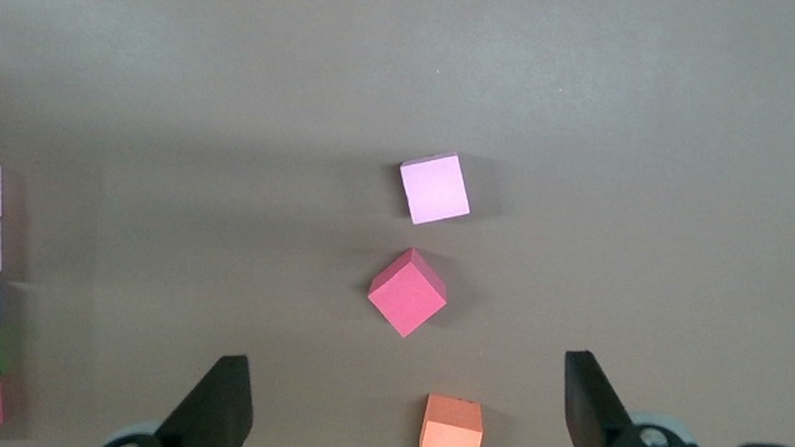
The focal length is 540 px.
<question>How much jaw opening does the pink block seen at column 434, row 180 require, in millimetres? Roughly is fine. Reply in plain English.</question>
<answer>Maybe 57 millimetres.</answer>
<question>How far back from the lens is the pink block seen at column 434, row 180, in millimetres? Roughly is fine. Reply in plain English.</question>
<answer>The pink block seen at column 434, row 180 sits about 540 millimetres away.</answer>
